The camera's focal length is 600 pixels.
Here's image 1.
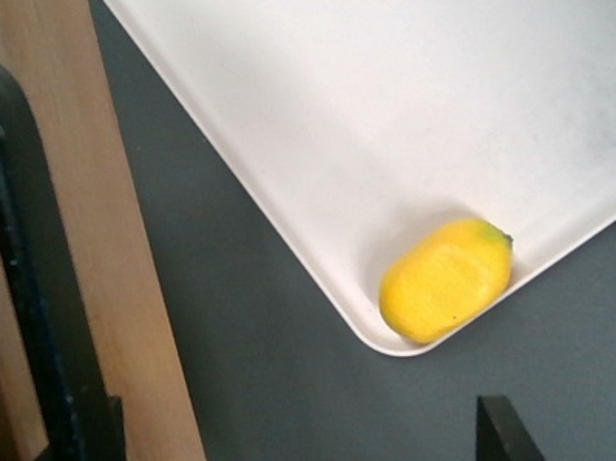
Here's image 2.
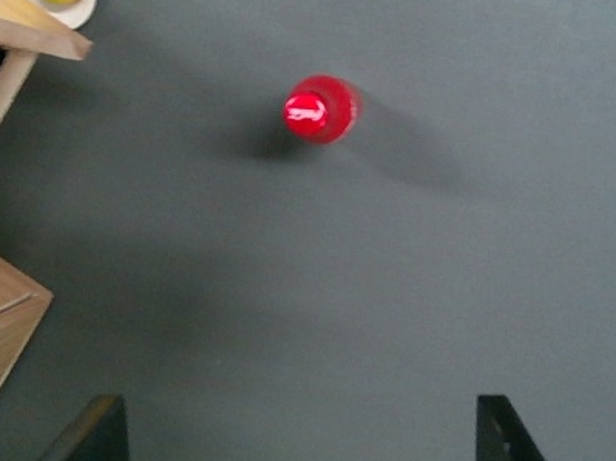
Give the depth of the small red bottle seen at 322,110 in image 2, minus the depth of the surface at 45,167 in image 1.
0.249m

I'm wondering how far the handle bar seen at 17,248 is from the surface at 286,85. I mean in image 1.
Around 0.282m

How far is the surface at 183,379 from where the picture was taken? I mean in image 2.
Around 0.642m

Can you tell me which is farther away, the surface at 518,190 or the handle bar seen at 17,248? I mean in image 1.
The surface at 518,190

